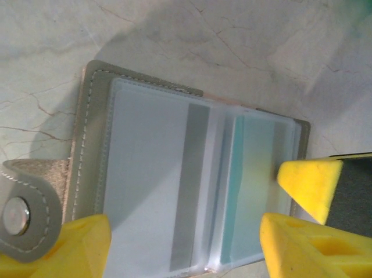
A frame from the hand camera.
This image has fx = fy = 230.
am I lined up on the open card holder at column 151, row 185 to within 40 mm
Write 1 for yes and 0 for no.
1
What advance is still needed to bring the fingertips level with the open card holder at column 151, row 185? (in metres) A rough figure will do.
roughly 0.02 m
